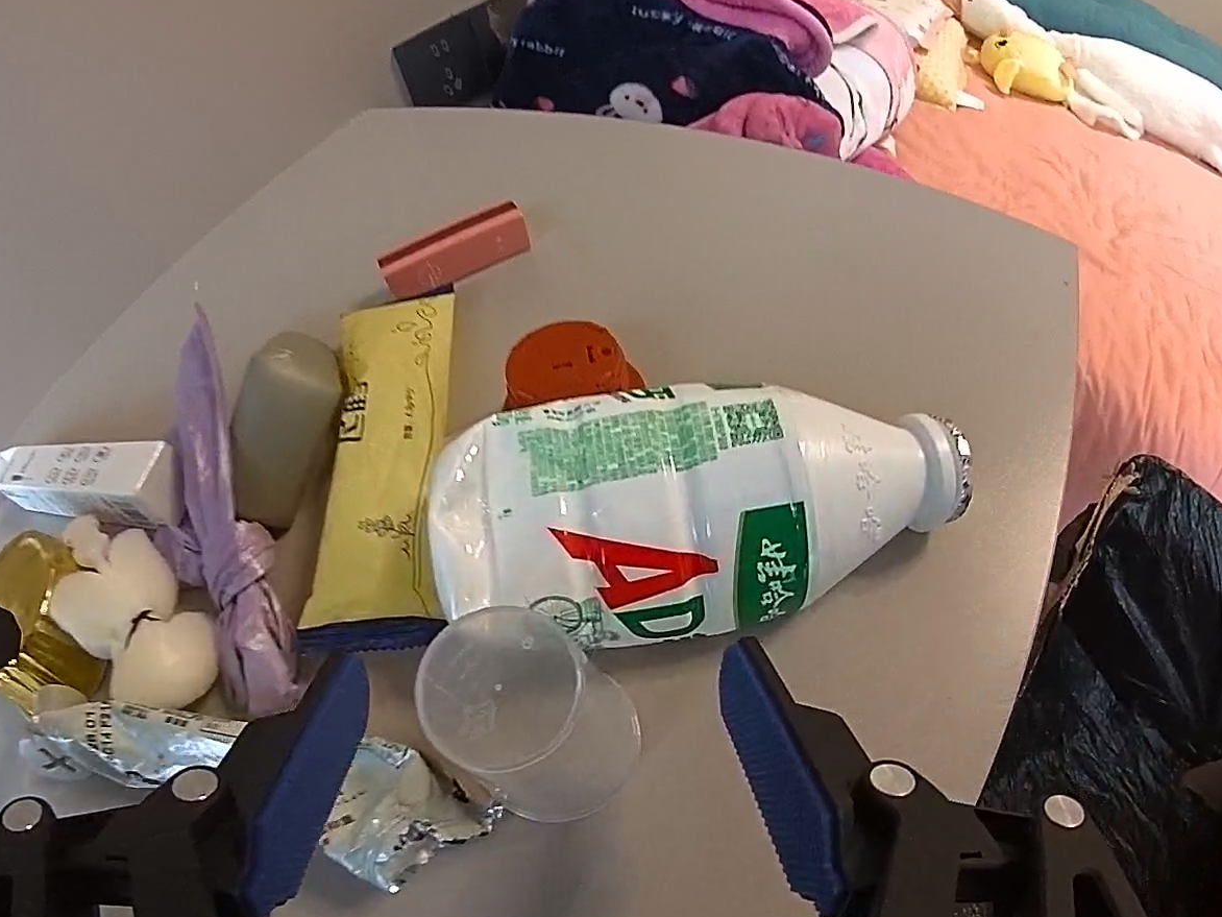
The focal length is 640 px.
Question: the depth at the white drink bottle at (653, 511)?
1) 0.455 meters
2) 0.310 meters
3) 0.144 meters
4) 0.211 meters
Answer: 3) 0.144 meters

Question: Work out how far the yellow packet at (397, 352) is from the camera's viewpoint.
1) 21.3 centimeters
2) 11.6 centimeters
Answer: 1) 21.3 centimeters

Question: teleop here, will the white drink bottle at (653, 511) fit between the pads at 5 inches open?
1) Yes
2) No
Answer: 1) Yes

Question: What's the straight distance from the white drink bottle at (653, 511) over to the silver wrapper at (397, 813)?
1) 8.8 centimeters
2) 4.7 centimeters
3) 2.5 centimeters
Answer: 1) 8.8 centimeters

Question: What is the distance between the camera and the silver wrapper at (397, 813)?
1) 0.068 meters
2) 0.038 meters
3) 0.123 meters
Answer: 3) 0.123 meters

